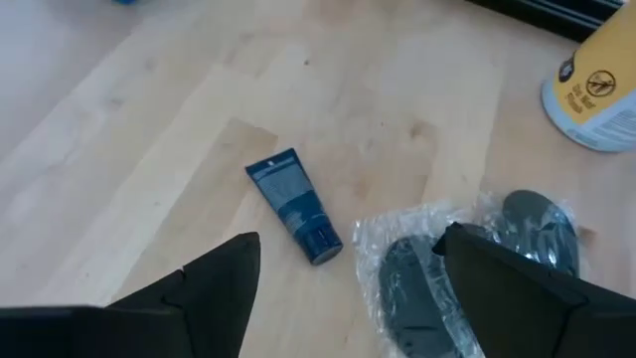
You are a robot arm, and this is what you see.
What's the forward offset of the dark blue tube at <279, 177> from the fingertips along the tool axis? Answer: 6 in
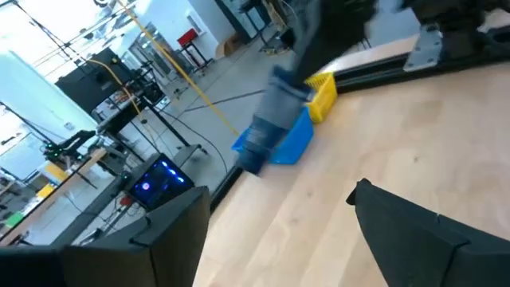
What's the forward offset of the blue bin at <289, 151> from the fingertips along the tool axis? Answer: 13 in
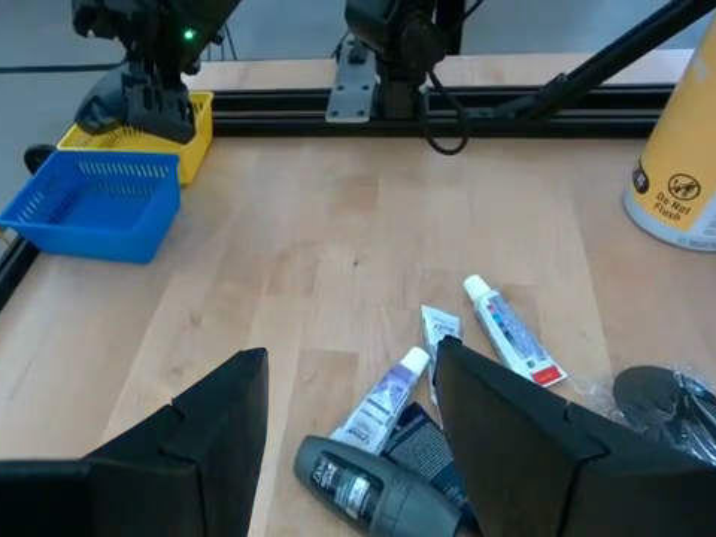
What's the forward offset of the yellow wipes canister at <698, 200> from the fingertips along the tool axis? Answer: 11 in
